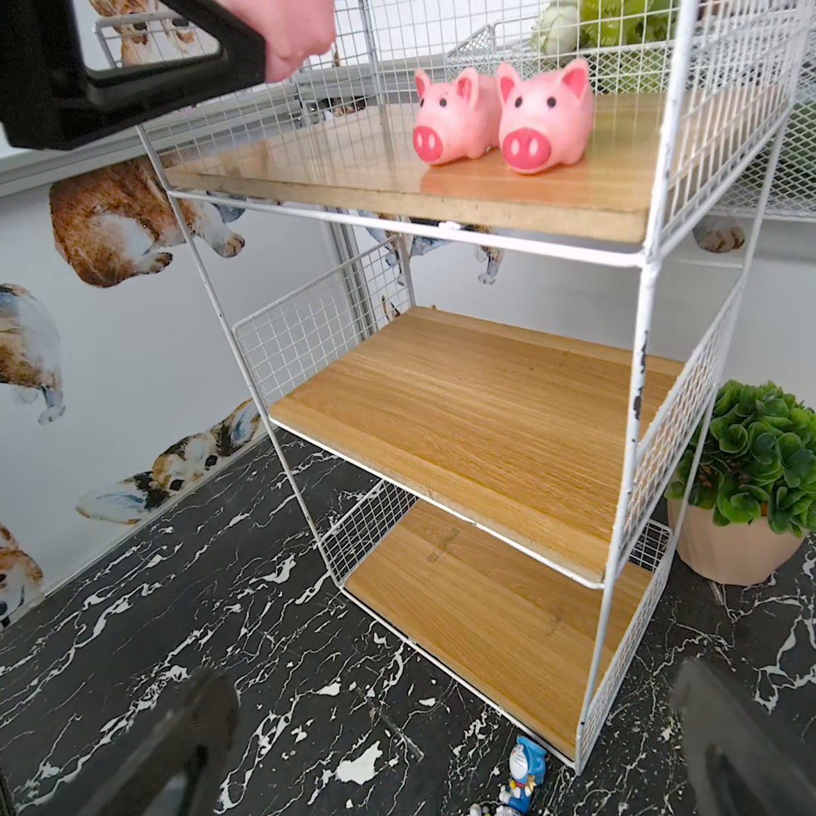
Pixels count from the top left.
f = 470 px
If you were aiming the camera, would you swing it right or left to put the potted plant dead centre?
right
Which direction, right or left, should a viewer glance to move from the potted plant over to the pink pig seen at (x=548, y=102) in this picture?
left
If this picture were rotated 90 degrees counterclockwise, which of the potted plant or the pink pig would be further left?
the pink pig
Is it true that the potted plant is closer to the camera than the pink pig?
no
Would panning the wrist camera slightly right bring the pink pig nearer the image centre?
yes
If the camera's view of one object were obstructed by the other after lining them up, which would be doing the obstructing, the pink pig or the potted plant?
the pink pig
